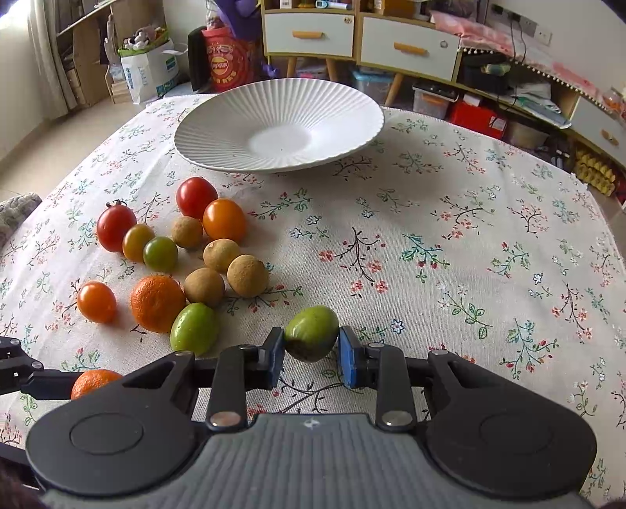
The translation of the cloth at (435, 235) that puts it where the white ribbed plate at (270, 126) is, in camera coordinates, is 14cm left, 13cm up and 8cm forward.
The cloth at (435, 235), when compared with the small orange at (157, 299) in the photo, sits on the right.
Moving the green fruit at (312, 331) over to the cloth at (435, 235) requires a horizontal shift in the frame to the right.
toward the small orange at (157, 299), the camera-relative depth direction for the white ribbed plate at (270, 126): closer
Vertical direction in the photo, the cloth at (435, 235) to the green fruit at (312, 331): down.
